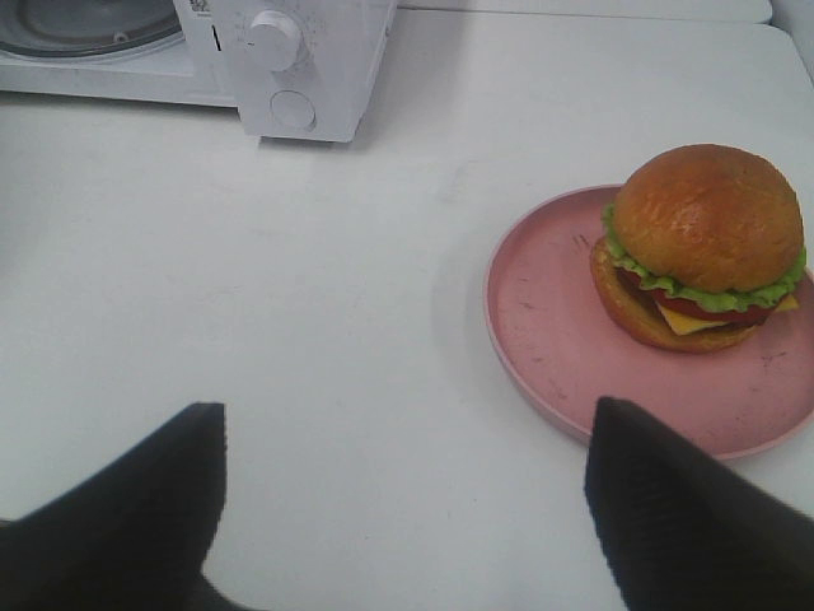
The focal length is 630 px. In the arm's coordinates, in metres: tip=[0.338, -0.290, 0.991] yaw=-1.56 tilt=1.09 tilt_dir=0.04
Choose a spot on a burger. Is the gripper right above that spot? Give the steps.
Burger: at (700, 255)
Where the gripper would land: below the picture
Gap right in the picture: about 0.156 m
Gap up in the picture: about 0.180 m
Picture right, in the arm's axes = (cos(yaw), sin(yaw)) = (cos(-1.56), sin(-1.56)) = (0.011, -1.000)
Picture up, in the arm's axes = (-sin(yaw), cos(yaw)) = (1.000, 0.011)
Move = gap right * picture right + gap up * picture up = 0.156 * (0.011, -1.000) + 0.180 * (1.000, 0.011) = (0.182, -0.154) m
Goal = tip + move = (0.338, -0.290) + (0.182, -0.154) = (0.520, -0.444) m
Length of the move = sqrt(0.182^2 + (-0.154)^2) = 0.238 m
Lined up (within 0.02 m)? 0.238 >= 0.02, so no
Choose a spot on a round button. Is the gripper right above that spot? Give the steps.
Round button: at (293, 108)
Where the gripper would land: below the picture
Gap right in the picture: about -0.088 m
Gap up in the picture: about 0.371 m
Picture right, in the arm's axes = (cos(yaw), sin(yaw)) = (cos(-1.56), sin(-1.56)) = (0.011, -1.000)
Picture up, in the arm's axes = (-sin(yaw), cos(yaw)) = (1.000, 0.011)
Move = gap right * picture right + gap up * picture up = -0.088 * (0.011, -1.000) + 0.371 * (1.000, 0.011) = (0.370, 0.092) m
Goal = tip + move = (0.338, -0.290) + (0.370, 0.092) = (0.708, -0.198) m
Length of the move = sqrt(0.370^2 + 0.092^2) = 0.381 m
Lined up (within 0.02 m)? 0.381 >= 0.02, so no
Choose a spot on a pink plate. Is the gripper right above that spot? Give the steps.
Pink plate: at (735, 400)
Where the gripper would land: below the picture
Gap right in the picture: about 0.194 m
Gap up in the picture: about 0.142 m
Picture right, in the arm's axes = (cos(yaw), sin(yaw)) = (cos(-1.56), sin(-1.56)) = (0.011, -1.000)
Picture up, in the arm's axes = (-sin(yaw), cos(yaw)) = (1.000, 0.011)
Move = gap right * picture right + gap up * picture up = 0.194 * (0.011, -1.000) + 0.142 * (1.000, 0.011) = (0.144, -0.192) m
Goal = tip + move = (0.338, -0.290) + (0.144, -0.192) = (0.482, -0.482) m
Length of the move = sqrt(0.144^2 + (-0.192)^2) = 0.240 m
Lined up (within 0.02 m)? 0.240 >= 0.02, so no
